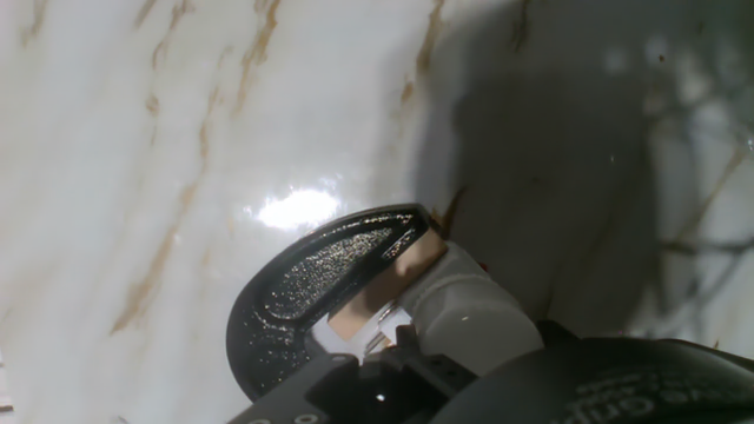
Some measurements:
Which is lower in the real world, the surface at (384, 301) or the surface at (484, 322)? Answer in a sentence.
The one that's lower is the surface at (384, 301).
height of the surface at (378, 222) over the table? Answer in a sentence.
Relative to the table, the height of the surface at (378, 222) is 0.6 inches.
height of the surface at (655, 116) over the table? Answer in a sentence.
Relative to the table, the height of the surface at (655, 116) is 0.0 inches.
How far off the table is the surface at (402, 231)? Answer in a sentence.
Relative to the table, the height of the surface at (402, 231) is 0.7 inches.
